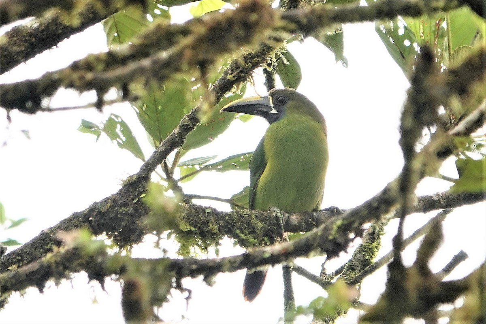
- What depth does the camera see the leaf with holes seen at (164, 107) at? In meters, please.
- 1.101 meters.
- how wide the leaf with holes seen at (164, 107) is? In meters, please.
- 0.067 meters.
